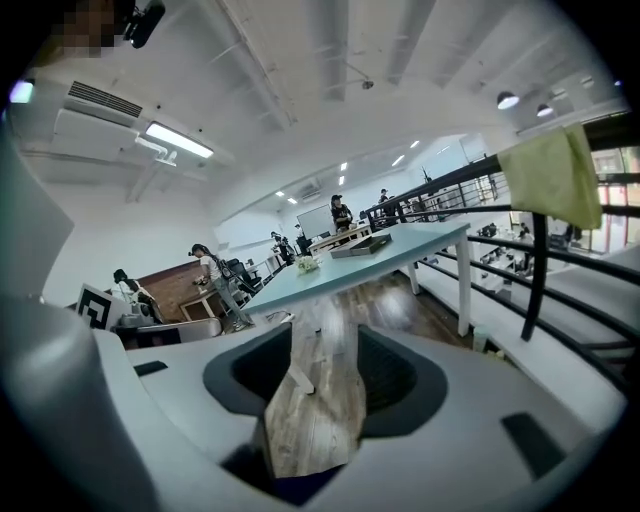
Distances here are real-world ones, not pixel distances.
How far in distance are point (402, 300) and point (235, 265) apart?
3.88 meters

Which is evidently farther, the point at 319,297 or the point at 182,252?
the point at 182,252

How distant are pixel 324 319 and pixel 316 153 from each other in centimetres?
312.6

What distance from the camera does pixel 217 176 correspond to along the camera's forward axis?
3110 mm

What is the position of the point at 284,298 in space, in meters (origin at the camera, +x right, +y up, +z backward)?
(-0.165, -0.201, -0.655)

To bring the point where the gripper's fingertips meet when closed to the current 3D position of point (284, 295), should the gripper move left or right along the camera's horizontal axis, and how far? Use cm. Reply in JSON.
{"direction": "left", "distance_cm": 16.2}

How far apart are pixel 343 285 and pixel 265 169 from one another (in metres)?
3.40

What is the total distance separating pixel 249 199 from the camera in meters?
3.19

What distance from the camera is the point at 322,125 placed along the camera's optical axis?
2697mm

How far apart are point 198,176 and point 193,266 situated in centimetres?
210.4

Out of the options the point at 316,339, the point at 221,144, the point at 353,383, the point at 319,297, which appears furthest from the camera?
the point at 221,144

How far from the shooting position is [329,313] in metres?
1.76

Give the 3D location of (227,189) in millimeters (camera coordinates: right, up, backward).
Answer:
(-2281, 1570, -3182)

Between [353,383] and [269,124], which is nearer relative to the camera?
[353,383]

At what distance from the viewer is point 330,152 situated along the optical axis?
2.83 meters

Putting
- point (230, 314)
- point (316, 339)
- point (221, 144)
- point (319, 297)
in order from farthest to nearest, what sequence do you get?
1. point (230, 314)
2. point (221, 144)
3. point (316, 339)
4. point (319, 297)

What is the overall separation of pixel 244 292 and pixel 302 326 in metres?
2.37

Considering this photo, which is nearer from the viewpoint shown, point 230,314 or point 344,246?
point 344,246

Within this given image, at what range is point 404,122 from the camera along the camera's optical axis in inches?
99.43

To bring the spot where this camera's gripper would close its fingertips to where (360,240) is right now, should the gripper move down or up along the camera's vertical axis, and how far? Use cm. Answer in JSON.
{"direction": "up", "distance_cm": 14.0}

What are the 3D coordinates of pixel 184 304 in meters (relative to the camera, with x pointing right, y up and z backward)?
(-2.469, -0.915, -2.108)

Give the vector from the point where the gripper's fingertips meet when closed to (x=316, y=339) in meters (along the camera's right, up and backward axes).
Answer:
(-0.040, -0.791, -1.268)

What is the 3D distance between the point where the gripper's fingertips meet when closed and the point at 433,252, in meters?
0.71

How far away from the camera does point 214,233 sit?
352.9cm

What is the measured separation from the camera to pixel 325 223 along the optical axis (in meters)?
5.15

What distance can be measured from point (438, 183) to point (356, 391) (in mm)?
1402

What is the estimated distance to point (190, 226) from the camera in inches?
111.42
